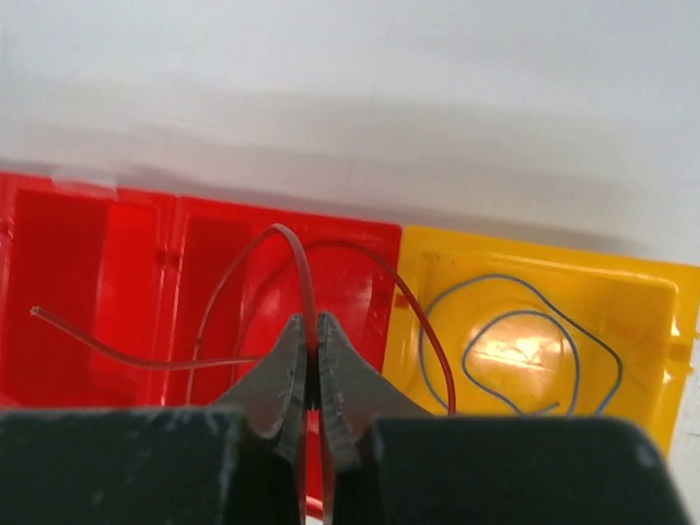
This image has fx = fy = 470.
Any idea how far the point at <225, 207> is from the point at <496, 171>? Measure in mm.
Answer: 158 mm
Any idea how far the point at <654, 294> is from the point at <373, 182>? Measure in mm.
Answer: 161 mm
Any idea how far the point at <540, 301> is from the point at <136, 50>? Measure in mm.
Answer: 330 mm
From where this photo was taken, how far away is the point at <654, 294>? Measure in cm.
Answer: 20.8 cm
